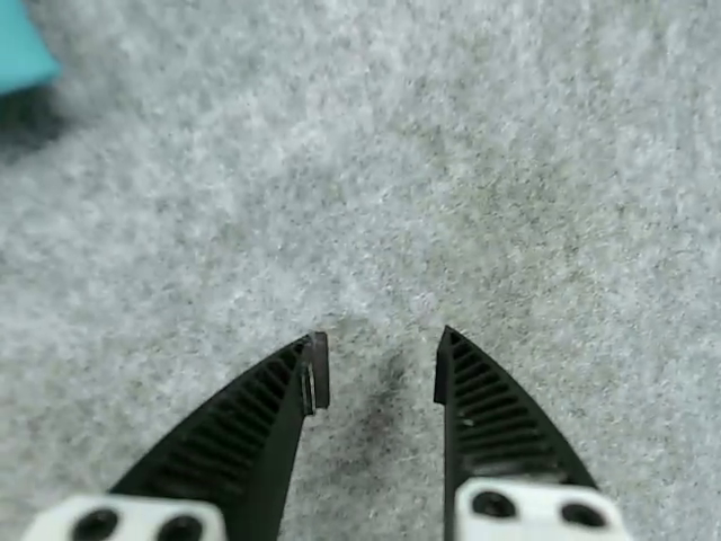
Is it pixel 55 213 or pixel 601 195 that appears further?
pixel 601 195

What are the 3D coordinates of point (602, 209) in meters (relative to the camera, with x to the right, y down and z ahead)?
(0.075, -0.016, 0.152)

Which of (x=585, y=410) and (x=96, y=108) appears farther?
(x=585, y=410)

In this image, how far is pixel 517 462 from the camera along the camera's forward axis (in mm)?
84

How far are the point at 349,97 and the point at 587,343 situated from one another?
0.104 metres

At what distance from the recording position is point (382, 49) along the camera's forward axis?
12.6cm

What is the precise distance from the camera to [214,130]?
11.9 cm

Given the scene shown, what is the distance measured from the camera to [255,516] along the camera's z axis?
8.4 cm

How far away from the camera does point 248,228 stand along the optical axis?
0.410 feet

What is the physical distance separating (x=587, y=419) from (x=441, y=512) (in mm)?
55

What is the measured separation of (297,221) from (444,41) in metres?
0.059

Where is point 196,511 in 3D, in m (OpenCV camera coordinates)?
(-0.021, 0.035, 0.072)

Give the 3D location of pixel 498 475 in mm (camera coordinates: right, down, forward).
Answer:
(24, 33, 81)

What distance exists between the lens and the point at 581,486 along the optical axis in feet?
0.259

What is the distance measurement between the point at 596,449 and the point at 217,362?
0.126 m

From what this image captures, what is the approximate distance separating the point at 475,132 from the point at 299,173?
1.94 inches

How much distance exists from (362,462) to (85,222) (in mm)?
96

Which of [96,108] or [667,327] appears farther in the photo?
[667,327]

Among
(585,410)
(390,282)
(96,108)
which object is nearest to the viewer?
(96,108)

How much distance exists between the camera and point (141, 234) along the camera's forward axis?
11.9 centimetres

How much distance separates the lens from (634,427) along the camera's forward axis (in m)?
0.171

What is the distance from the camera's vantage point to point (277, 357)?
4.58 inches

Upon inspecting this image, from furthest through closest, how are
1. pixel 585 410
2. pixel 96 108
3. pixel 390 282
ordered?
pixel 585 410, pixel 390 282, pixel 96 108
